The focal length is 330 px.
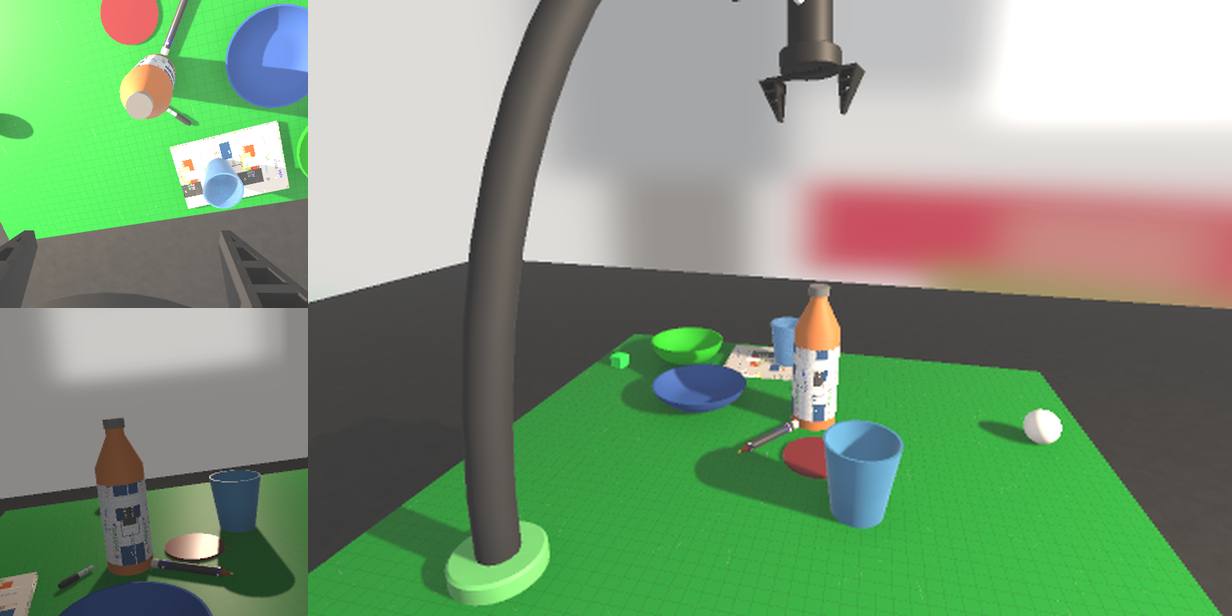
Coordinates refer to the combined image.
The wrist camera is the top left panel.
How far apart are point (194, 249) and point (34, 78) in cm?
142.0

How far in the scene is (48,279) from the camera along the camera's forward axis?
1957 mm

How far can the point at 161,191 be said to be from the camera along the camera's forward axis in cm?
64.8

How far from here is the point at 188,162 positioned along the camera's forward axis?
608 mm

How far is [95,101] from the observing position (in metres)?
0.59

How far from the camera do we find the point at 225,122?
582 mm

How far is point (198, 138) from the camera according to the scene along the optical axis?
0.60m

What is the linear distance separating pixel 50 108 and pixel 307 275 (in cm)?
171.1

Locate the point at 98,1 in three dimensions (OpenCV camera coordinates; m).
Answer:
(-0.090, -0.247, 0.523)

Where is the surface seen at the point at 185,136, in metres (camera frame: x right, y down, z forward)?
(0.057, -0.032, 0.599)

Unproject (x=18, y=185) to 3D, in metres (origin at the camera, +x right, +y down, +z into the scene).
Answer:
(-0.281, 0.065, 0.674)

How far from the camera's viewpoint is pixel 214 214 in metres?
1.67

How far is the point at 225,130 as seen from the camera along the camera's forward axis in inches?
23.12

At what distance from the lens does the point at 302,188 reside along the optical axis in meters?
0.62

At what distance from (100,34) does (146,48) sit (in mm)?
81
